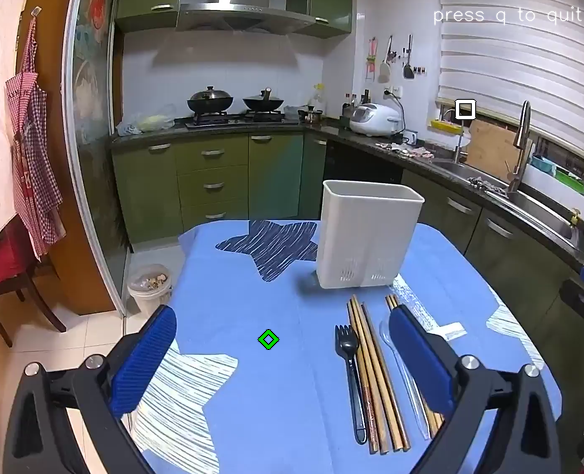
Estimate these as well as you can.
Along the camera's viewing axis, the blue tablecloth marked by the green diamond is 31.0 centimetres out.
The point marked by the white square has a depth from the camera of 115.2 centimetres.
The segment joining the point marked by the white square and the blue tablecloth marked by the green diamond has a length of 164.5 centimetres.
